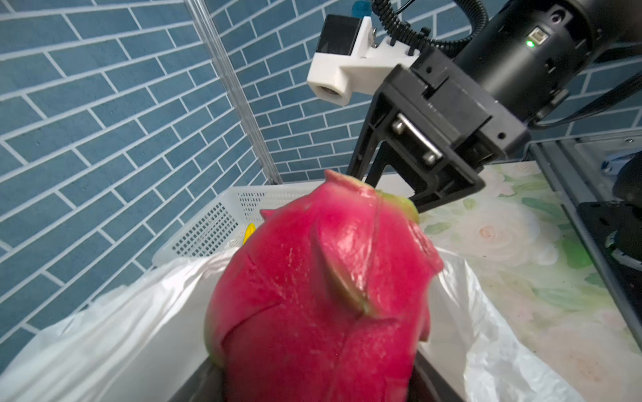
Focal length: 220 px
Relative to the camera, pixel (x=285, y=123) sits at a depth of 71.7cm.
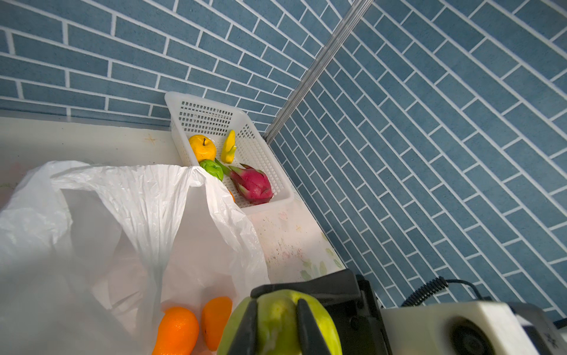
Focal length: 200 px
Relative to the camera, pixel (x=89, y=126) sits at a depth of 43.9cm.
